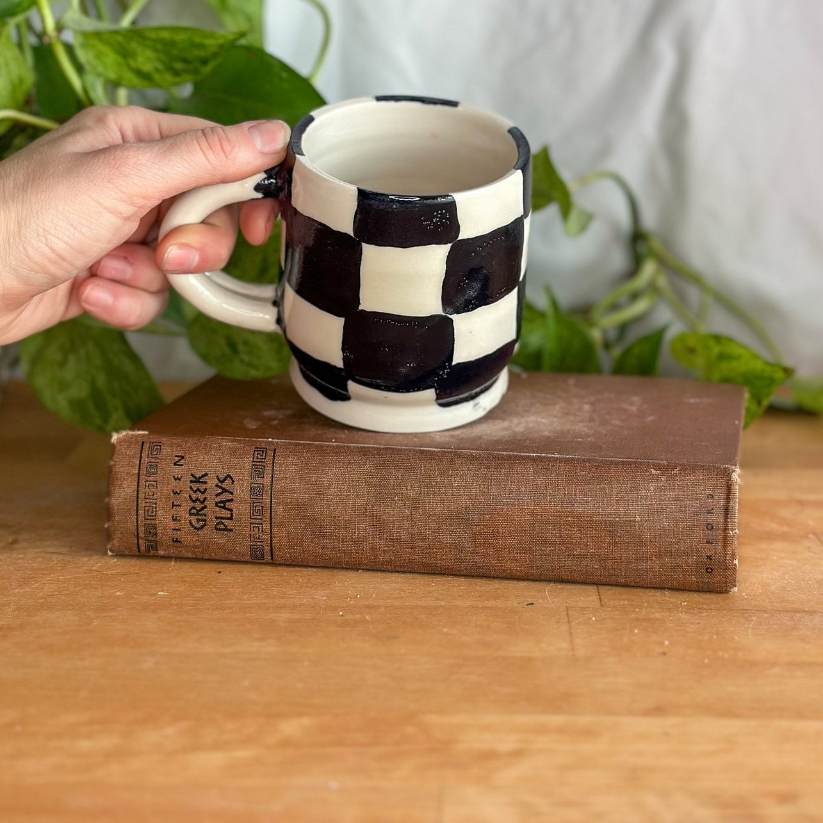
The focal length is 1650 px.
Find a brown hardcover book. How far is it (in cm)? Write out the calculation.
Position in the image: (444, 486)
Edges: (114, 481), (736, 486)
Size in the image = sqrt((736 - 114)^2 + (486 - 481)^2) = 622 px
Real size ≈ 21.1 cm
Depth = focal length * real size / size in the image = 1650 * 21.1 / 622 = 56.0 cm
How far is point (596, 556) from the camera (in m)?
0.553
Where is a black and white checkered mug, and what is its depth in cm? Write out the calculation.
Position in the image: (387, 262)
Edges: (373, 428), (402, 95)
Size in the image = sqrt((402 - 373)^2 + (428 - 95)^2) = 334 px
Real size ≈ 11.4 cm
Depth = focal length * real size / size in the image = 1650 * 11.4 / 334 = 56.3 cm
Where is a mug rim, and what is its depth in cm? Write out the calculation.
Position in the image: (408, 100)
Edges: (293, 134), (529, 152)
Size in the image = sqrt((529 - 293)^2 + (152 - 134)^2) = 237 px
Real size ≈ 8.2 cm
Depth = focal length * real size / size in the image = 1650 * 8.2 / 237 = 57.1 cm
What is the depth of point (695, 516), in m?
0.548
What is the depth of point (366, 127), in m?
0.601
